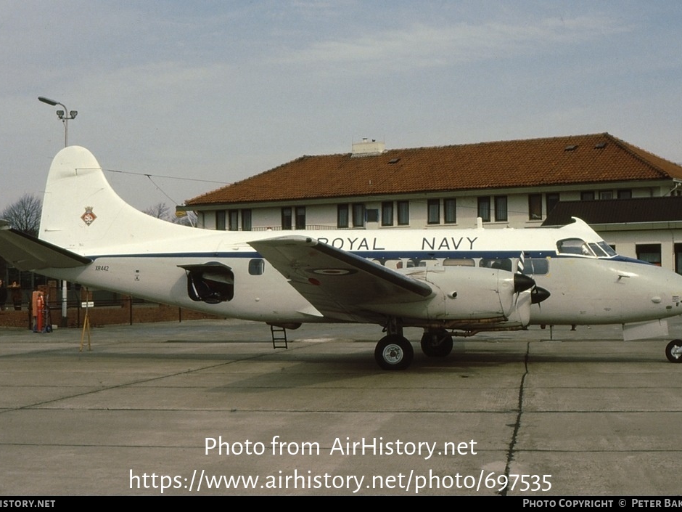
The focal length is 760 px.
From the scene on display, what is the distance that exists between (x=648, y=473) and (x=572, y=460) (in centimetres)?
80

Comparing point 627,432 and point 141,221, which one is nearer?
point 627,432

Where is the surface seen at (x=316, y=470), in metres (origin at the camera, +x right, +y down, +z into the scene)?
(-0.24, 2.11, 7.48)

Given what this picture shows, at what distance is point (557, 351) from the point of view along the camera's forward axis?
18599 mm

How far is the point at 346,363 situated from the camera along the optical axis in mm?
16828

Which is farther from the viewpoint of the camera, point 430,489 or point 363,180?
point 363,180

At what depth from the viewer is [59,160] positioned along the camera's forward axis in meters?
19.2

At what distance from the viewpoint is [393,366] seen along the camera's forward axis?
15001 mm

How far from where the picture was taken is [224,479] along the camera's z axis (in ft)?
23.8

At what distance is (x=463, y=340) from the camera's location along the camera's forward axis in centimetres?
2243

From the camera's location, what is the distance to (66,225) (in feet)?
61.3

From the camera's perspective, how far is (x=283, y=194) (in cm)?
4906

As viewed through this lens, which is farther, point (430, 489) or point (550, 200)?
point (550, 200)

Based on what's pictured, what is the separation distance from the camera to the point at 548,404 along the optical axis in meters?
11.1

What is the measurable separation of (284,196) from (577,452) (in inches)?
1636

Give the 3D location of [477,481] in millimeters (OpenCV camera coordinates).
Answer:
(1267, 2084, 7040)

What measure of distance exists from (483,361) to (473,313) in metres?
3.03

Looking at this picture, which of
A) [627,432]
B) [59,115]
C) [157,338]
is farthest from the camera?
[59,115]

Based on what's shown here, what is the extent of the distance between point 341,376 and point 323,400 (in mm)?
2781

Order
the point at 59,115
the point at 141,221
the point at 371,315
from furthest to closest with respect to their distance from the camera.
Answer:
1. the point at 59,115
2. the point at 141,221
3. the point at 371,315

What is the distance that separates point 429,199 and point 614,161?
1062 centimetres

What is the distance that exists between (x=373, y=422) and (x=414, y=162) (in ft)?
131

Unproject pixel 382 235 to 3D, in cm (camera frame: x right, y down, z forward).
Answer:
(95, -46, 1722)
